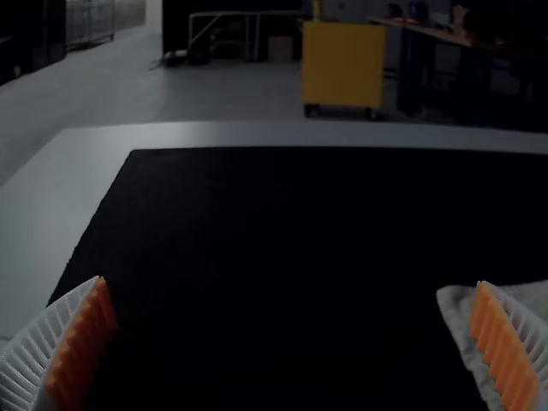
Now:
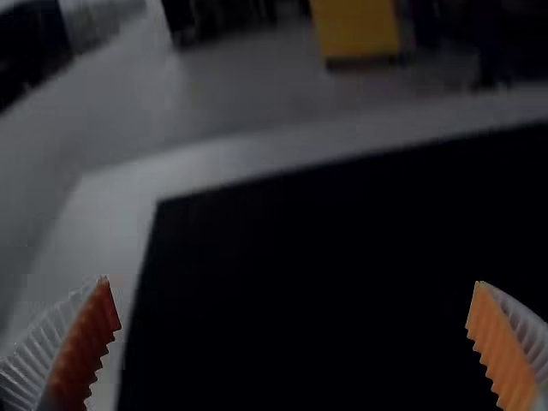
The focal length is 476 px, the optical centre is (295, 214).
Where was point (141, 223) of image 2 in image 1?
[113, 163]
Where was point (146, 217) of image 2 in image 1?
[118, 160]
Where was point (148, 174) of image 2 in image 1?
[126, 134]
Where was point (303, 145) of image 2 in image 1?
[276, 134]
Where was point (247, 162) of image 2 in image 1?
[220, 138]
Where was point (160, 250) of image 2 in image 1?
[126, 182]
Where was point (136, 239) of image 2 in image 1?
[105, 173]
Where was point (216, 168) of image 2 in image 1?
[191, 137]
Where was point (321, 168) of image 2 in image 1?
[290, 148]
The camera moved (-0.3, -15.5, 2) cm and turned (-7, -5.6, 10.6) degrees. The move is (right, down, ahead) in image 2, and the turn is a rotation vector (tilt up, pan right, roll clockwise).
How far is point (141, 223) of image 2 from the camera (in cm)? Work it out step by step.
In image 1: (113, 163)
Lens distortion: too large to triangulate
Estimated depth ≈ 81.7 cm
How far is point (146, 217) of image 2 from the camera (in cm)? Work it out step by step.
In image 1: (118, 160)
Lens distortion: too large to triangulate
Estimated depth ≈ 83.2 cm
